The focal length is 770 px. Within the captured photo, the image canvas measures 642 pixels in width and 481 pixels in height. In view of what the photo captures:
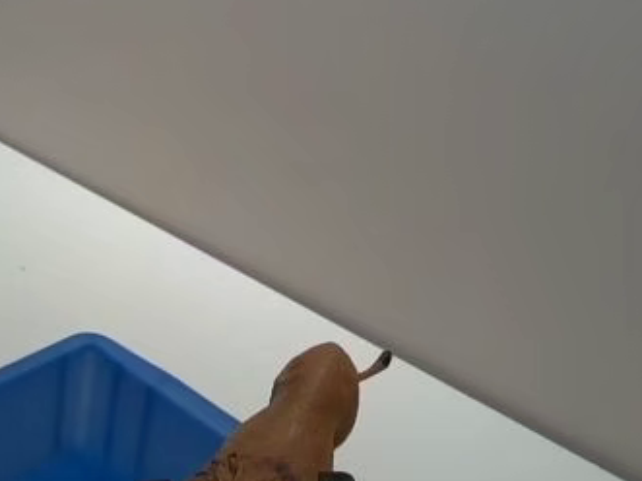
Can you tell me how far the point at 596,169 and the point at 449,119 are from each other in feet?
0.31

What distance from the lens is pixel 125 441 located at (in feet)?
1.23

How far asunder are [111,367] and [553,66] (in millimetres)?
309

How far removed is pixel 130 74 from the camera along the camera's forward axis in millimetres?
640

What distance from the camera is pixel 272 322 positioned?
0.56 m

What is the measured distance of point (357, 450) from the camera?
462 millimetres

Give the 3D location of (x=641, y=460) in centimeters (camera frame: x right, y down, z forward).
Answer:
(20.4, 14.2, 50.7)

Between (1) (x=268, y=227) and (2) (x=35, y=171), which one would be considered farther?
(2) (x=35, y=171)

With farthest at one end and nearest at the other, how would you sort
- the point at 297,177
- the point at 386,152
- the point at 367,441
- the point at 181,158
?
the point at 181,158 → the point at 297,177 → the point at 386,152 → the point at 367,441

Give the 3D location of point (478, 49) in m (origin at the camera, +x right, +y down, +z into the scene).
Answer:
(0.095, -0.116, 0.496)

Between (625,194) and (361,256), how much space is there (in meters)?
0.18

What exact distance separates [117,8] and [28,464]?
0.41 m

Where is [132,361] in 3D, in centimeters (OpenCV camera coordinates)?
(-9.2, 5.9, 36.4)

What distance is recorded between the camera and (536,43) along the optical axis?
47.9 cm

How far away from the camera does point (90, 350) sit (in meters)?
0.37

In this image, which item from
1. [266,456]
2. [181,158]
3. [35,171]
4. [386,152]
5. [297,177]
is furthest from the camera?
[35,171]

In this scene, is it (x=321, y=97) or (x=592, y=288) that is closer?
(x=592, y=288)

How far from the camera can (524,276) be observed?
1.695ft

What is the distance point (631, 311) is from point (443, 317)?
0.12m

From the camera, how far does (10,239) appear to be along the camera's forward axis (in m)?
0.58

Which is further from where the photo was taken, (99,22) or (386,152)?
(99,22)

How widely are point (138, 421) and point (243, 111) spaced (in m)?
0.30

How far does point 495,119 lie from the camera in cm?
50.2
